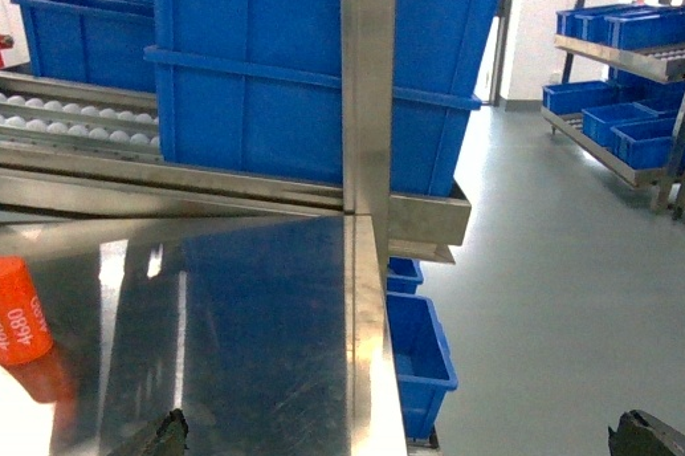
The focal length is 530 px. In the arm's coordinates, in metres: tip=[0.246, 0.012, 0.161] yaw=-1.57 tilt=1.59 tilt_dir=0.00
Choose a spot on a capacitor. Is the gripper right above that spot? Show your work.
Capacitor: at (7, 310)
Where the gripper would land: below the picture
Gap right in the picture ≈ -0.292 m
Gap up in the picture ≈ 0.293 m
Picture right, in the arm's axes = (cos(yaw), sin(yaw)) = (cos(-1.57), sin(-1.57)) = (0.001, -1.000)
Picture up, in the arm's axes = (-sin(yaw), cos(yaw)) = (1.000, 0.001)
Move = gap right × picture right + gap up × picture up = -0.292 × (0.001, -1.000) + 0.293 × (1.000, 0.001) = (0.293, 0.292) m
Target = tip + move = (0.246, 0.012) + (0.293, 0.292) = (0.539, 0.304) m
Length of the move = √(0.293² + 0.292²) = 0.414 m
Lined up (within 0.02 m)? 0.414 ≥ 0.02, so no
